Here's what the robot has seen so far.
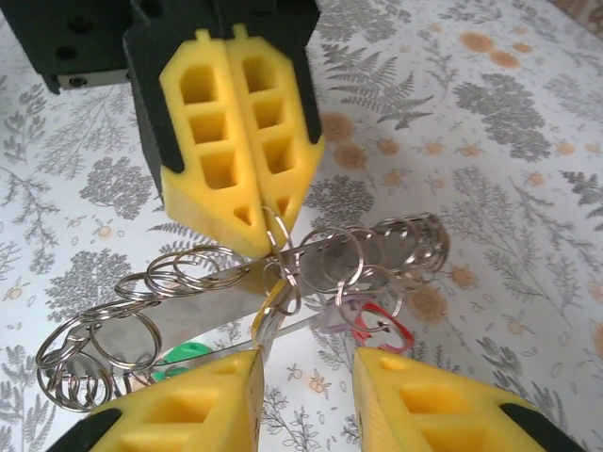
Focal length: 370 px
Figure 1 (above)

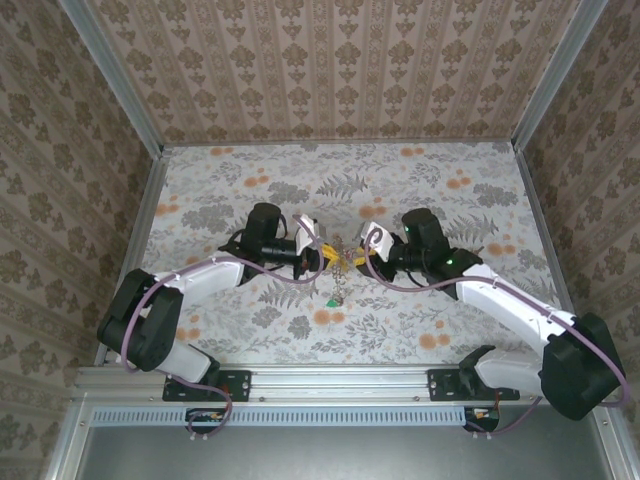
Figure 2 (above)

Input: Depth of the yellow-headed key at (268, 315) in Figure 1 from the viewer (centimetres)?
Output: 12.7 cm
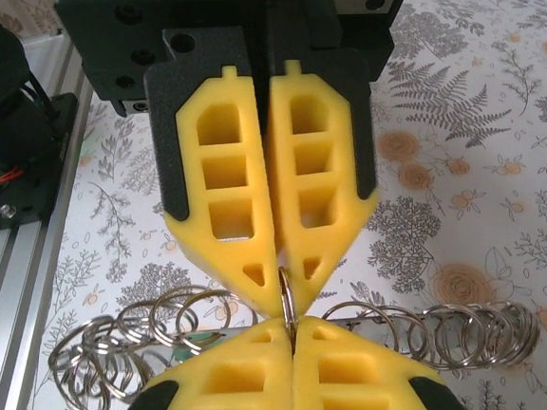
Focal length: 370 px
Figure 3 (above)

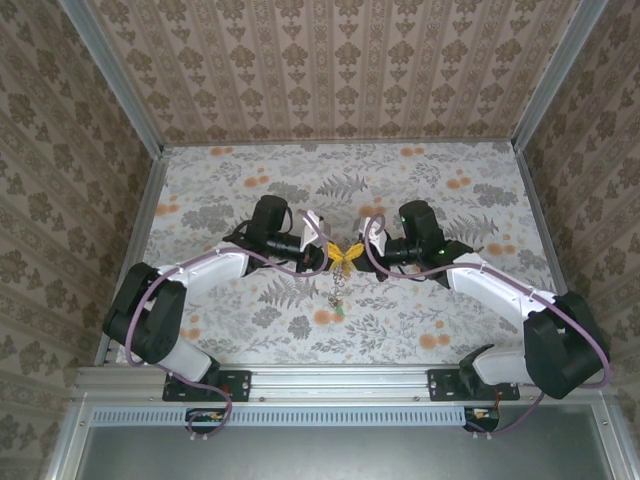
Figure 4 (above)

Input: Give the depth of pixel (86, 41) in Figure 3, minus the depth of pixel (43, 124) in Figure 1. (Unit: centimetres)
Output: -25.0 cm
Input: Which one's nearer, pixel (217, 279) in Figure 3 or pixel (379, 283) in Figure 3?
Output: pixel (217, 279) in Figure 3
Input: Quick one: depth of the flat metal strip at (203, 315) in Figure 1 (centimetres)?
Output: 13.6 cm
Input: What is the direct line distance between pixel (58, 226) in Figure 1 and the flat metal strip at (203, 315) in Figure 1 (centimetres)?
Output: 22.6 cm
